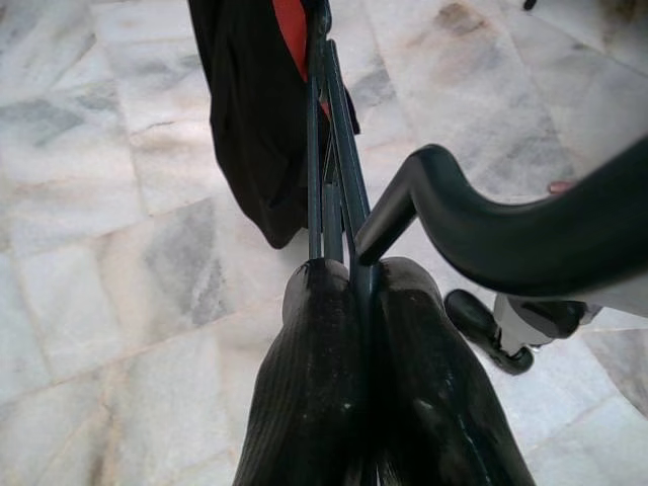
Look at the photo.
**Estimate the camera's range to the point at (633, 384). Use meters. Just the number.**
0.727

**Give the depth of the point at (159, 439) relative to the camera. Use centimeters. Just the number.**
71.3

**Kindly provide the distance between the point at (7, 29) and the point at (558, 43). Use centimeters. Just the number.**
128.5

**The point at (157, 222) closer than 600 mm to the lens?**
No.

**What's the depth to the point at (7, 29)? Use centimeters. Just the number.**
93.9

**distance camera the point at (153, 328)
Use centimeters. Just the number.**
76.5

